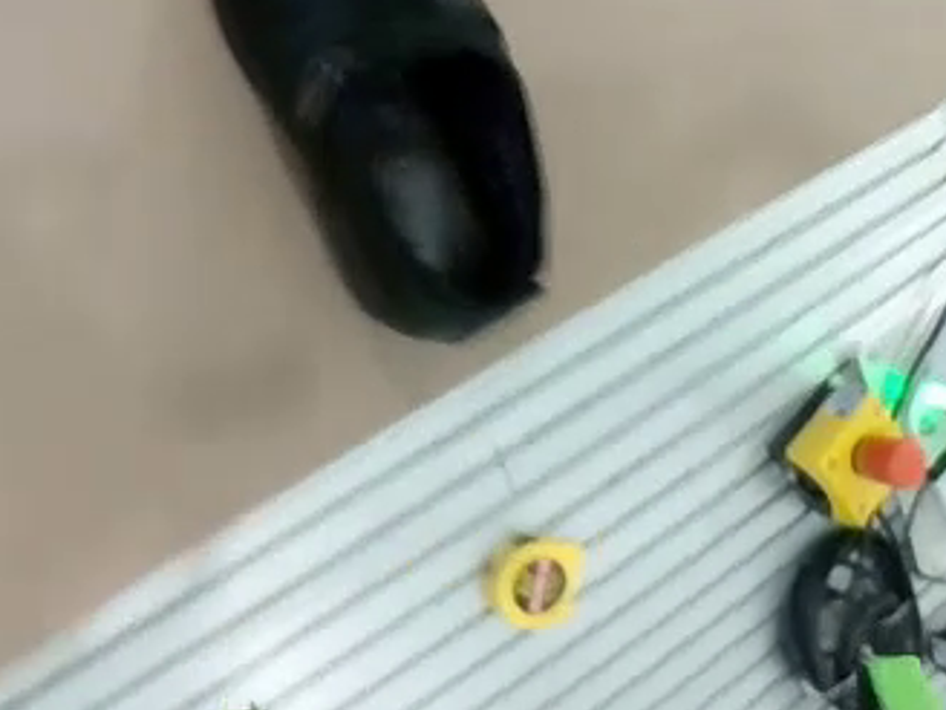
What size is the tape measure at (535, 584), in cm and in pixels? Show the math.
Real size: about 6.2 cm
Opposite edges: (535, 538), (535, 630)
Size in the image = 630 - 538 = 92 px
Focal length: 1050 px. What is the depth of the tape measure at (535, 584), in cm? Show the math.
Depth = focal length * real size / size in the image = 1050 * 6.2 / 92 = 70.8 cm
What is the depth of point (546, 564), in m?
0.679
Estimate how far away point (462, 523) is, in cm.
66.9
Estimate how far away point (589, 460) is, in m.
0.707
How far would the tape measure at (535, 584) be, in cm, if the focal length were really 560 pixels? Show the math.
Depth = focal length * real size / size in the image = 560 * 6.2 / 92 = 37.7 cm
